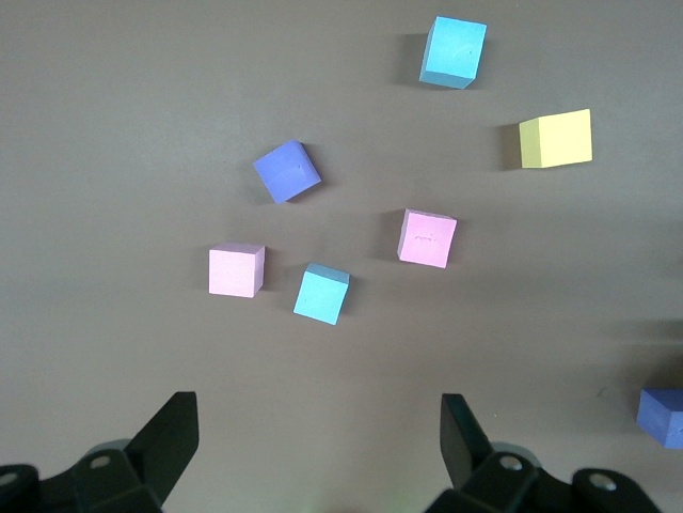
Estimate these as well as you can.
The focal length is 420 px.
Operator: is it lined up with the small pink matte foam cube @ (425, 241) within 2 inches or not
1: No
2: Yes
Robot: 1: No
Operator: How far does the purple block @ (288, 173) sit to either side of the jaws?
1: left 2.4 inches
2: right 2.4 inches
Robot: 1: left 2.4 inches
Operator: Is the purple block @ (288, 173) higher or lower than the gripper's aim point in the wrist camera, and by what distance?
1: up 5.5 inches
2: down 5.5 inches
Robot: 1: up 5.5 inches
Operator: Along the approach axis, how far is the purple block @ (288, 173) ahead of the jaws?
1: 14.5 inches
2: 21.1 inches
Robot: 1: 14.5 inches
